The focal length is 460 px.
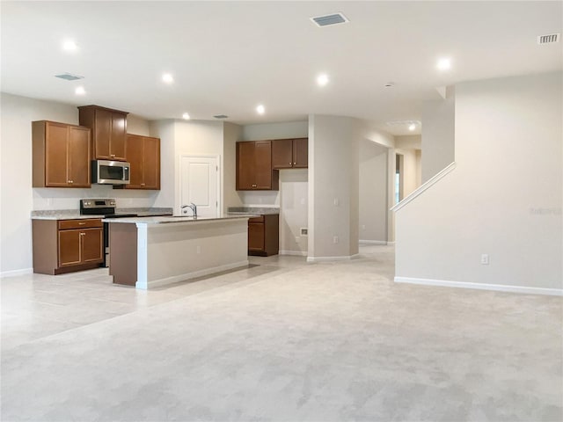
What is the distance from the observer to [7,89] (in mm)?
6562

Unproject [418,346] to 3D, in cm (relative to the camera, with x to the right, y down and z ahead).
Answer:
(108, 107, 364)

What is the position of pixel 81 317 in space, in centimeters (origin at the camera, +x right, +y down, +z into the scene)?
(-195, 104, 449)

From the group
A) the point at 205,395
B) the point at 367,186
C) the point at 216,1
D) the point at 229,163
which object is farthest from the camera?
the point at 367,186

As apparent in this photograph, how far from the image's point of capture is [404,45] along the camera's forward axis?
4656mm

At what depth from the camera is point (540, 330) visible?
162 inches

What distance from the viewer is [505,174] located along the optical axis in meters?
5.89

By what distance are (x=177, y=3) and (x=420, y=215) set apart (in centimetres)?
421

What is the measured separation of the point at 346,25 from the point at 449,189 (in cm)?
299

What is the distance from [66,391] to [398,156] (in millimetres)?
10836

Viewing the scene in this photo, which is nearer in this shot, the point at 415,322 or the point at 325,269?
the point at 415,322

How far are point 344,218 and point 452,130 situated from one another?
2.49m

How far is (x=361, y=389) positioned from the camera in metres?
2.83

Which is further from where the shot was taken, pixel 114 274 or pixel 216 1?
pixel 114 274

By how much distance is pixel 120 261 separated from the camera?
6.14 meters

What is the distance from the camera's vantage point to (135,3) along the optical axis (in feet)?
12.0

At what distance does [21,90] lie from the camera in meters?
6.65

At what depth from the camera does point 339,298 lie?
17.7 feet

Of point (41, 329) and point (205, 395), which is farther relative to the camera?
point (41, 329)

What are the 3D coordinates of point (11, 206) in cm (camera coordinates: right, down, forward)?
(-405, -7, 692)

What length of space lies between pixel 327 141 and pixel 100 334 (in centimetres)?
575

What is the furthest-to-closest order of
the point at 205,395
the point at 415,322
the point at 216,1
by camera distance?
the point at 415,322 → the point at 216,1 → the point at 205,395

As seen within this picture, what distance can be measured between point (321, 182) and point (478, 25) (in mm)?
4715
